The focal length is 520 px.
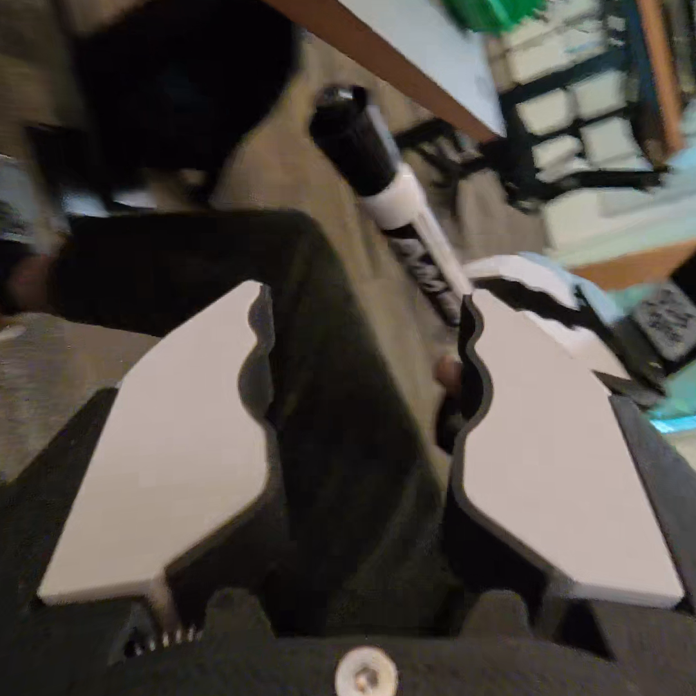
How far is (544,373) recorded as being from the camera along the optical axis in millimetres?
95

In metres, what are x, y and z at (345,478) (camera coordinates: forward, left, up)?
(0.385, 0.000, -0.094)

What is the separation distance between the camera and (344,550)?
0.361 metres

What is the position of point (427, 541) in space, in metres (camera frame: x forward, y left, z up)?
(0.385, -0.061, -0.141)

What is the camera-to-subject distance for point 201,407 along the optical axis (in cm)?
9.0

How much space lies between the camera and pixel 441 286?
0.598ft

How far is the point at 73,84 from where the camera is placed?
38.75 inches

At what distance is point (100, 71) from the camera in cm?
97.5

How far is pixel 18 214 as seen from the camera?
79.8 centimetres

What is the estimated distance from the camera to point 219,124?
0.992 meters

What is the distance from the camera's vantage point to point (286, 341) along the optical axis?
0.408 m
